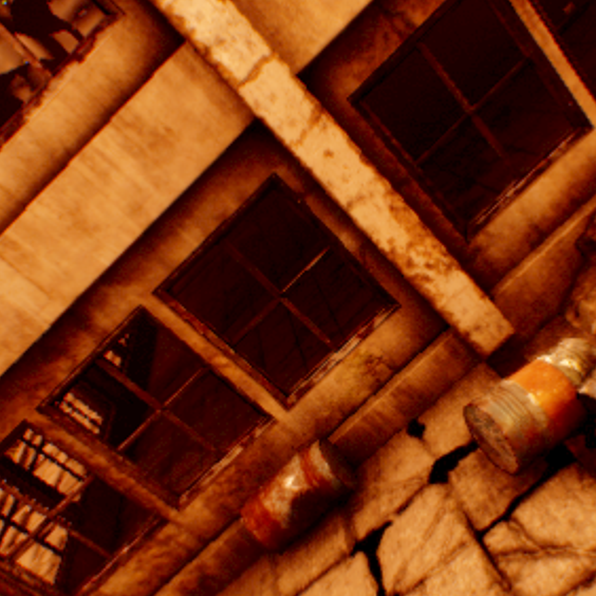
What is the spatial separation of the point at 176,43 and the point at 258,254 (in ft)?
26.3

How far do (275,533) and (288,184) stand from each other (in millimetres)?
2853

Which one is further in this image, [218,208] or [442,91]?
[442,91]

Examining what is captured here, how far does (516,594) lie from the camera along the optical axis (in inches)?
151

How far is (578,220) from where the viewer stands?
18.4 feet

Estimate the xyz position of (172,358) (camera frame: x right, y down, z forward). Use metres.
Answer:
(-2.19, 1.11, 12.19)

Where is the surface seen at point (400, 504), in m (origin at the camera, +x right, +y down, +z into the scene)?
(0.83, 1.65, 5.23)

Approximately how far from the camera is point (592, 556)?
12.0 ft

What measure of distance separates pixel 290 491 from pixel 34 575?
2650mm

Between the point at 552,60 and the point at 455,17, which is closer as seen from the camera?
the point at 552,60

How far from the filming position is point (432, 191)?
5566mm

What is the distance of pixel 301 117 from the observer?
502 cm

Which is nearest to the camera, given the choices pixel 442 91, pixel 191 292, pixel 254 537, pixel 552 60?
pixel 552 60

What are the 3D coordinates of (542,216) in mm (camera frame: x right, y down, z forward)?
(2095, -679, 5683)

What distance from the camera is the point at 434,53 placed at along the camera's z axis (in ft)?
41.1

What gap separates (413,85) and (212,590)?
9.66 metres

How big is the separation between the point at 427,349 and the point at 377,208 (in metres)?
1.40

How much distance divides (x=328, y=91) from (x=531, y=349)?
272 cm

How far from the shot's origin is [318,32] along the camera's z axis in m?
4.94

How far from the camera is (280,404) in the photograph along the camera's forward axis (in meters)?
5.94

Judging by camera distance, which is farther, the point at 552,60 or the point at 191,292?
the point at 191,292

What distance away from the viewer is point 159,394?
11149mm

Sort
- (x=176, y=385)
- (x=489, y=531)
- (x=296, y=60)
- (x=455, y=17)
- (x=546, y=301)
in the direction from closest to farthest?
(x=489, y=531)
(x=296, y=60)
(x=546, y=301)
(x=176, y=385)
(x=455, y=17)
